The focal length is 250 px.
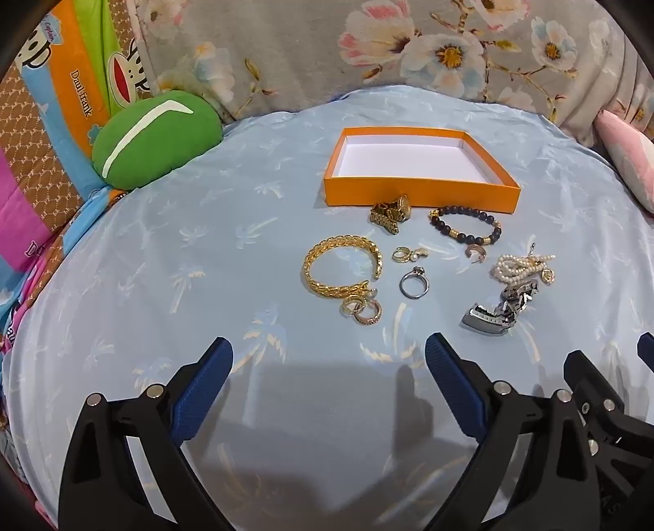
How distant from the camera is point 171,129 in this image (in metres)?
0.450

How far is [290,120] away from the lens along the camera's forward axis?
0.487m

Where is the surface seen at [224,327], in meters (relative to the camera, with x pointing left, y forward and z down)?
(0.071, 0.161, 0.043)

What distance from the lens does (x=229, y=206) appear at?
0.941ft

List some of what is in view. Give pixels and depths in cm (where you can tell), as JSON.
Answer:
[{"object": "gold watch", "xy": [391, 213], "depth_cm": 22.0}, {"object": "empty orange box", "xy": [421, 195], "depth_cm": 22.6}, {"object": "dark bead bracelet", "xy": [465, 226]}, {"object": "silver watch", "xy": [501, 307], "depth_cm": 13.5}, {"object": "gold cuff bracelet", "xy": [341, 266]}, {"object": "green cushion", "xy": [155, 139], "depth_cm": 43.1}]

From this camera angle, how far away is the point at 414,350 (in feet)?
0.440

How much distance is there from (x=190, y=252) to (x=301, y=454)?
0.211m

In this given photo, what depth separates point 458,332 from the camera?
5.39 inches

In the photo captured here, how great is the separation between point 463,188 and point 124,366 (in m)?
0.339

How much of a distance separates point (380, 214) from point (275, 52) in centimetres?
52.1

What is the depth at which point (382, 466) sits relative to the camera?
0.091 meters

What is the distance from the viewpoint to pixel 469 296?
0.154 m

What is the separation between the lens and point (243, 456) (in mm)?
99

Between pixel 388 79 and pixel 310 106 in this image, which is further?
pixel 310 106

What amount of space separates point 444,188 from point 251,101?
1.870 feet

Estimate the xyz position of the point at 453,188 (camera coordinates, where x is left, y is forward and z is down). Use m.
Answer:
(-0.121, 0.213, -0.074)

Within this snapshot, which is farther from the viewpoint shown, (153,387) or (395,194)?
(395,194)

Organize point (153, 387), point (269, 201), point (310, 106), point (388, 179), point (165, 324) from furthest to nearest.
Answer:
point (310, 106), point (269, 201), point (388, 179), point (165, 324), point (153, 387)
